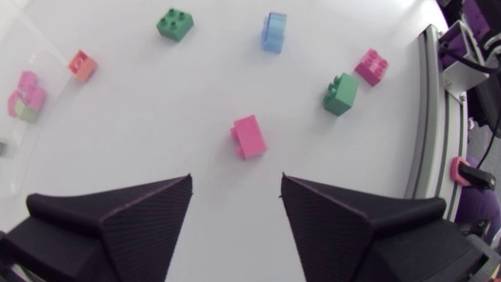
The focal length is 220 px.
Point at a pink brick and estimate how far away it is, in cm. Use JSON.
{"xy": [249, 135], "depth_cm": 17.6}
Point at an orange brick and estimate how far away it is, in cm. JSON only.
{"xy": [81, 64], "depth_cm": 21.4}
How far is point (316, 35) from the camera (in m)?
0.235
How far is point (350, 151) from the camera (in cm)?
20.0
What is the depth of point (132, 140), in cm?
20.9
